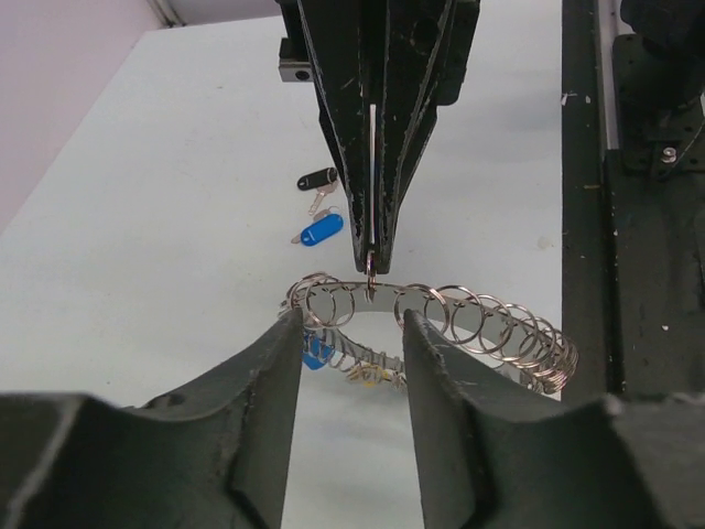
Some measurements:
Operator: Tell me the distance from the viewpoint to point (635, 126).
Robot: I'd say 412 mm.
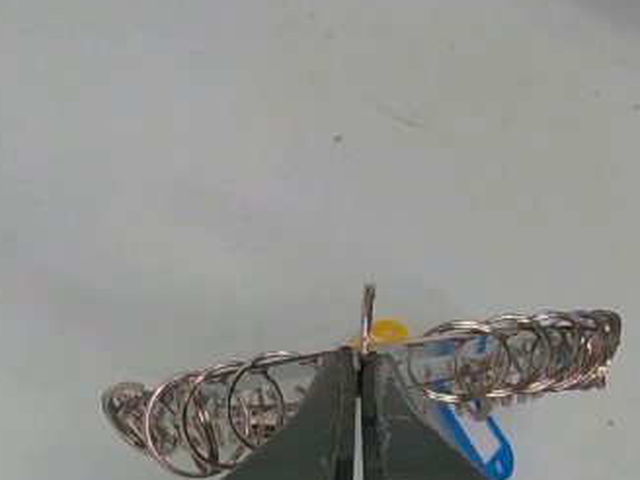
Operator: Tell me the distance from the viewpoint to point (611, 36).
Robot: I'd say 374 mm.
